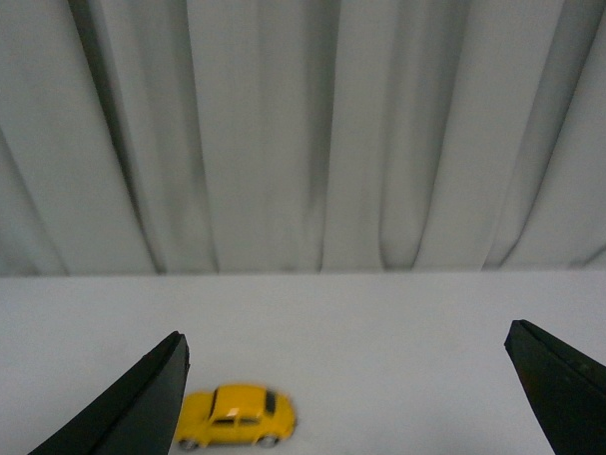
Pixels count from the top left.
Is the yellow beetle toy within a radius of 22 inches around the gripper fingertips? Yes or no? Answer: yes
